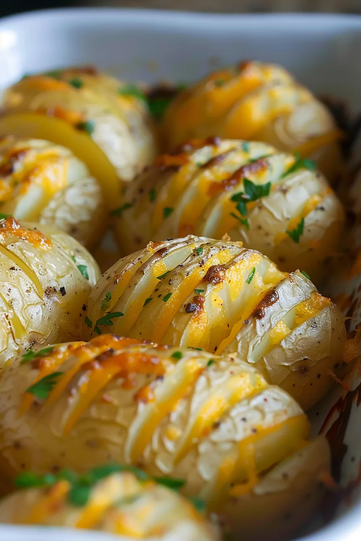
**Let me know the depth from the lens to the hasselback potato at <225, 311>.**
281 mm

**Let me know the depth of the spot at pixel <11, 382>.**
263 mm

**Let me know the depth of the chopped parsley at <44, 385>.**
256 mm

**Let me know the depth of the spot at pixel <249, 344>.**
276 mm

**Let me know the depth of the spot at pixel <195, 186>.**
332 mm

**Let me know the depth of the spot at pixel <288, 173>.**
341 mm

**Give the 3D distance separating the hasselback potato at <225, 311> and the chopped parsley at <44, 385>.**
62 mm

